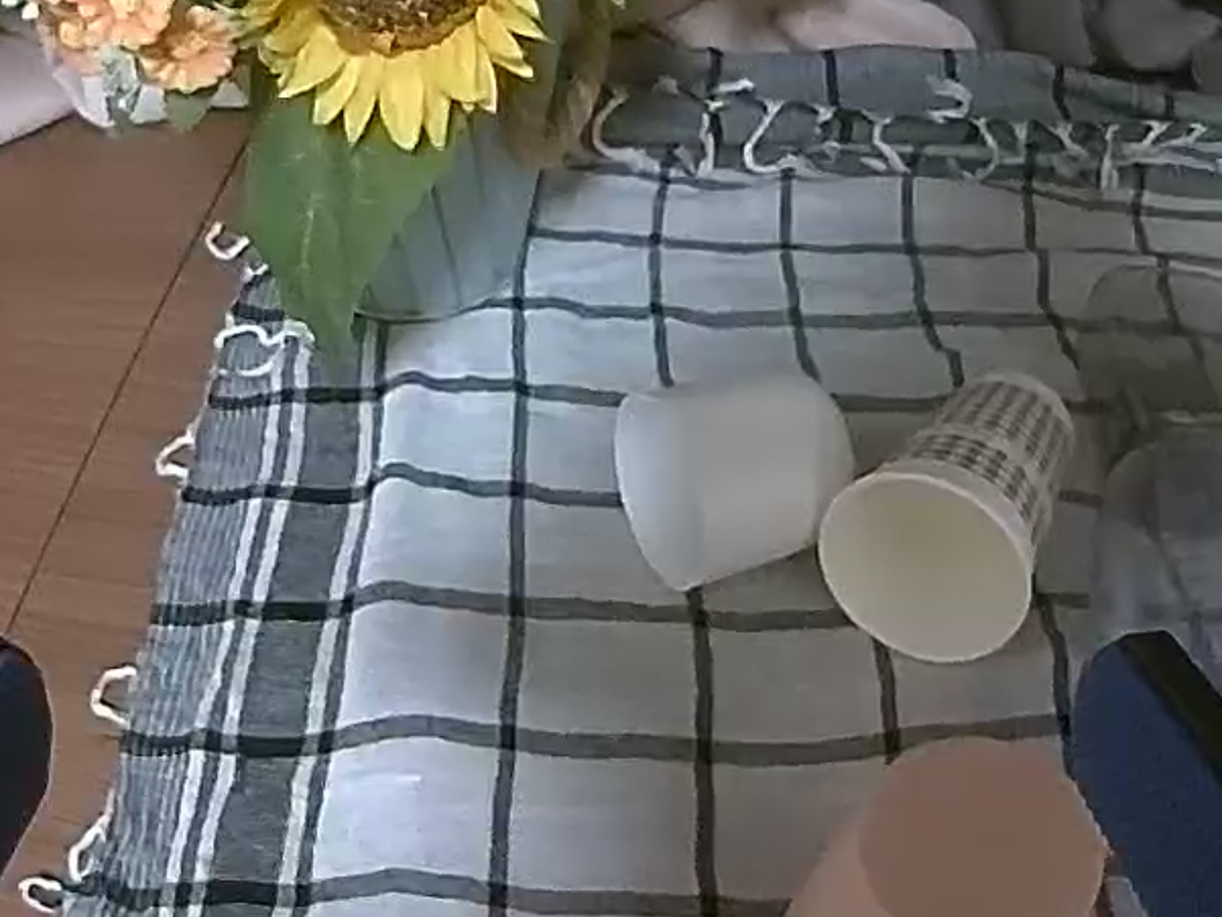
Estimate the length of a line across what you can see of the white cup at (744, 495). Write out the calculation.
Real size ≈ 6.1 cm
Edge pixels: (707, 386), (766, 561)
Size in the image = sqrt((766 - 707)^2 + (561 - 386)^2) = 185 px
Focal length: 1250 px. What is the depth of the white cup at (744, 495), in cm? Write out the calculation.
Depth = focal length * real size / size in the image = 1250 * 6.1 / 185 = 41.2 cm
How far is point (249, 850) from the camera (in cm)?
33.8
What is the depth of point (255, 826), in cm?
34.5
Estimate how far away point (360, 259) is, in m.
0.38
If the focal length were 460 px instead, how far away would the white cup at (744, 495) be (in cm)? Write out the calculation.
Depth = focal length * real size / size in the image = 460 * 6.1 / 185 = 15.2 cm
